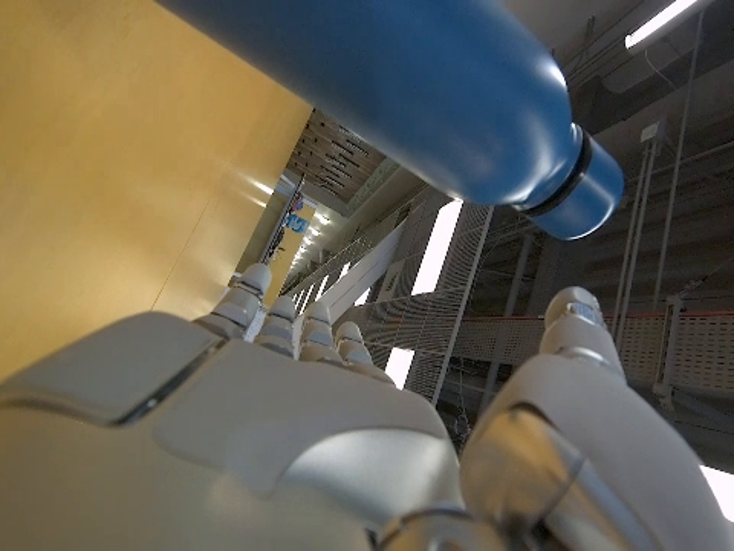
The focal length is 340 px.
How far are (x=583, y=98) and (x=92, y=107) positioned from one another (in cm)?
559.2

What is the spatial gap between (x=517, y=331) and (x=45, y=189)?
2.738m

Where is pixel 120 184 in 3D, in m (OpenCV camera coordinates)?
(-0.181, -0.062, 0.266)

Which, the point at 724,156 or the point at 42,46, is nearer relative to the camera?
the point at 42,46

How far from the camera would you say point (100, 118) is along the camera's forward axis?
0.706 ft

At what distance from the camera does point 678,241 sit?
279.3 centimetres

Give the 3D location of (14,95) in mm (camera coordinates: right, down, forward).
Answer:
(-151, -71, 160)

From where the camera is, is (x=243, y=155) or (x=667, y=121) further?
(x=667, y=121)

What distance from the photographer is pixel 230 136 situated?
1.515ft

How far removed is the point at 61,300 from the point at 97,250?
0.132 feet

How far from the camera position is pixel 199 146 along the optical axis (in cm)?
37.7

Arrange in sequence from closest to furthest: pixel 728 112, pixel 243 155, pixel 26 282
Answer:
pixel 26 282, pixel 243 155, pixel 728 112

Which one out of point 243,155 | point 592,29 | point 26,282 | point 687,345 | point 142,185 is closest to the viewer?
point 26,282

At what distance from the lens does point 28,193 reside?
19.0 centimetres

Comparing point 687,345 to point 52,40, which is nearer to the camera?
point 52,40

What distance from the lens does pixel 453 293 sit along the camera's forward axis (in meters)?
3.349

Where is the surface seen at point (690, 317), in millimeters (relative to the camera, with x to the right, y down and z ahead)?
(1538, 185, 1493)

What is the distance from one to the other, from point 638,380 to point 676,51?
13.311ft

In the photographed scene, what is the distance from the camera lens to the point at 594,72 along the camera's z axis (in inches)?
166.60

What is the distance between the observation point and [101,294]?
316mm

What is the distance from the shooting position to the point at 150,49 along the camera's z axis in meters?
0.232

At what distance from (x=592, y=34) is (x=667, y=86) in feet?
3.453

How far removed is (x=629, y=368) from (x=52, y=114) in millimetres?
2196
